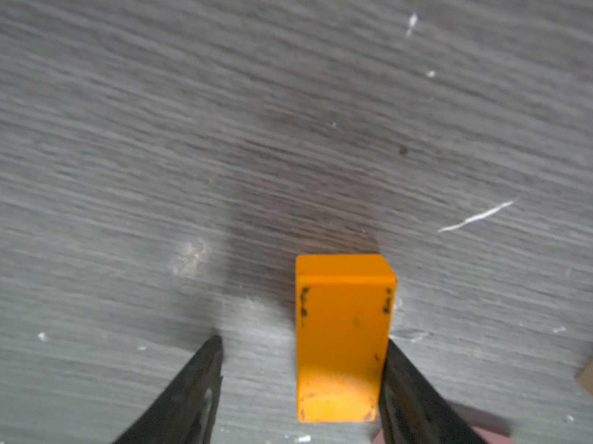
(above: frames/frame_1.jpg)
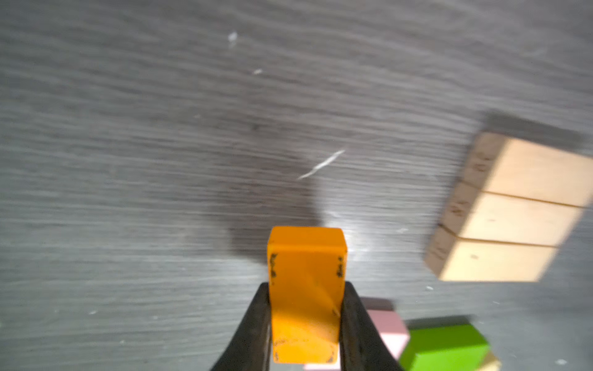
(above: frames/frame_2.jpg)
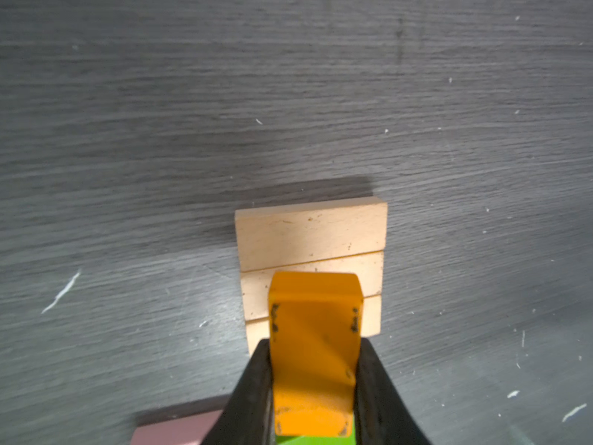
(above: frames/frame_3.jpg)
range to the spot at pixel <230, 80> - 10.7cm.
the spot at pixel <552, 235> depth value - 17.6cm.
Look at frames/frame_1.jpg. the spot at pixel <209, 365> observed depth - 8.5cm.
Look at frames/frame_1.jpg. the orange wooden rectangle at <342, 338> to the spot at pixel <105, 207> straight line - 8.2cm.
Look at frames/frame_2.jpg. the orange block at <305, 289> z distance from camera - 7.8cm.
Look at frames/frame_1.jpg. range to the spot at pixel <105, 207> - 7.6cm.
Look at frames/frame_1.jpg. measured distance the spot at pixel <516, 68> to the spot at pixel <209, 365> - 12.3cm.
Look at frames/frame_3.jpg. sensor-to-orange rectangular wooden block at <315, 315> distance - 7.5cm.
